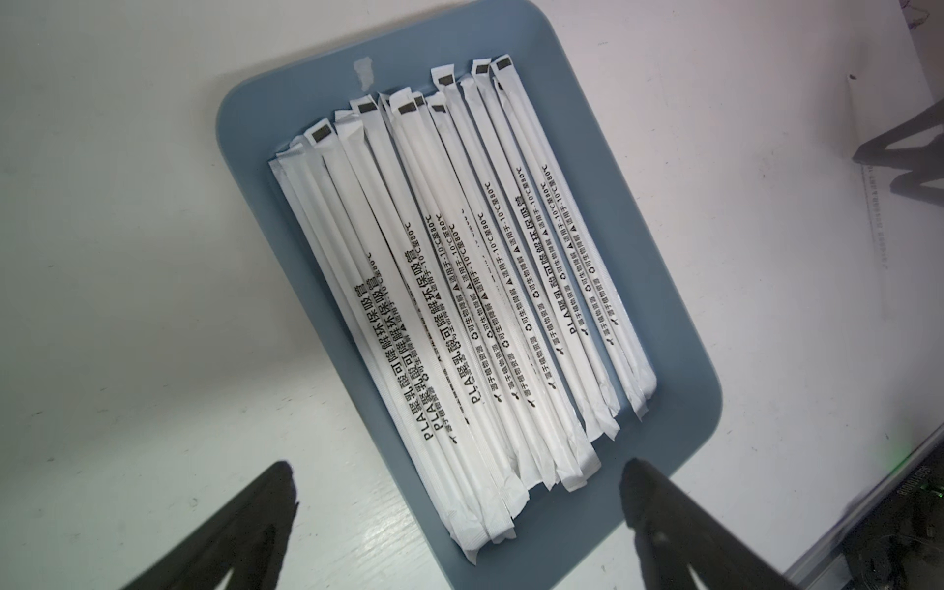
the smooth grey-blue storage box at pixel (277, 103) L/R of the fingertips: left
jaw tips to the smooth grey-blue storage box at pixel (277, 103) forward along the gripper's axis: 12.3 centimeters
